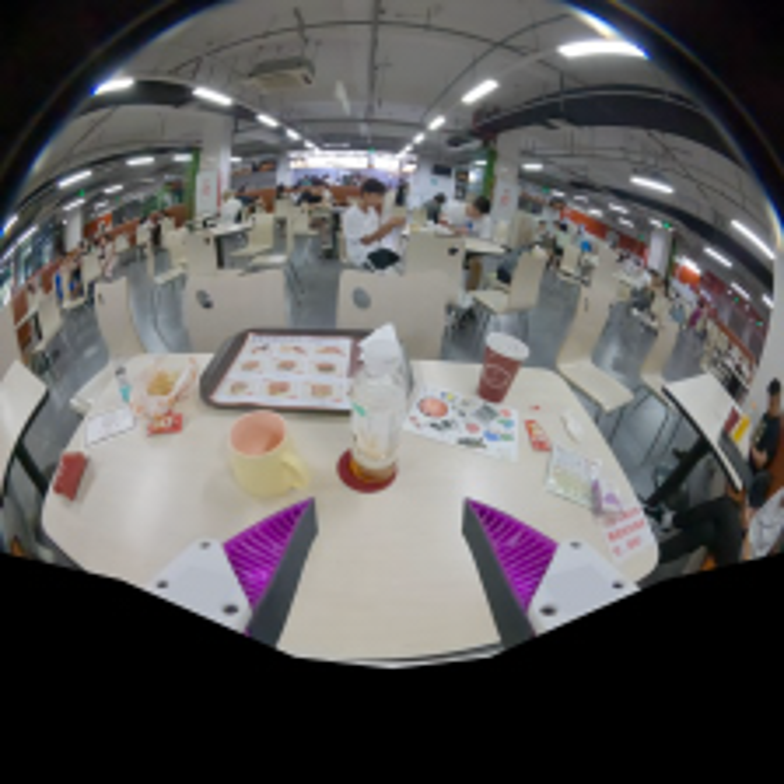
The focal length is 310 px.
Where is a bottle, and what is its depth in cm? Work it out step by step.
Location: (379, 397)
Edge pixels: (355, 411), (404, 411)
Apparent span = 404 - 355 = 49 px
True span ≈ 5.7 cm
Depth = focal length · true span / apparent span = 310 · 5.7 / 49 = 36.1 cm
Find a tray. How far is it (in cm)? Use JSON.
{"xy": [225, 362], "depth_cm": 60.7}
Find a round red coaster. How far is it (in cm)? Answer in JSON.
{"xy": [344, 467], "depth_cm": 44.9}
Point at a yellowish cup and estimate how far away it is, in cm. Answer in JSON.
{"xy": [264, 463], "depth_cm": 34.6}
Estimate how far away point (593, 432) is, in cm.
57.0
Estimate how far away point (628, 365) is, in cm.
275.8
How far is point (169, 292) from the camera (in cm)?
308.2
